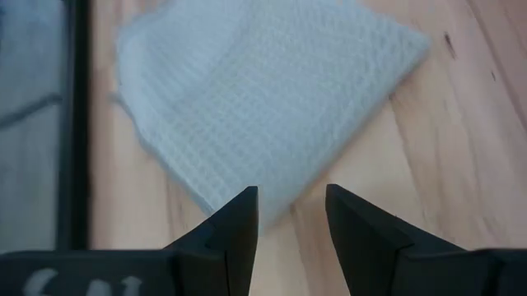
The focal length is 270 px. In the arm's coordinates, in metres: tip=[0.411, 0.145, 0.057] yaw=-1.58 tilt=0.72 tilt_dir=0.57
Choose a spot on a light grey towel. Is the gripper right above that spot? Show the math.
Light grey towel: at (257, 77)
Spot straight below the gripper: (325, 203)
Offset right in the picture: about -0.042 m
Offset up in the picture: about 0.090 m
Picture right, in the arm's axes = (cos(yaw), sin(yaw)) = (cos(-1.58), sin(-1.58)) = (-0.009, -1.000)
Picture up, in the arm's axes = (-sin(yaw), cos(yaw)) = (1.000, -0.009)
Move = offset right * picture right + offset up * picture up = -0.042 * (-0.009, -1.000) + 0.090 * (1.000, -0.009) = (0.090, 0.041) m
Goal = tip + move = (0.411, 0.145) + (0.090, 0.041) = (0.501, 0.186) m
Length of the move = sqrt(0.090^2 + 0.041^2) = 0.099 m
Lined up (within 0.02 m)? 0.099 >= 0.02, so no
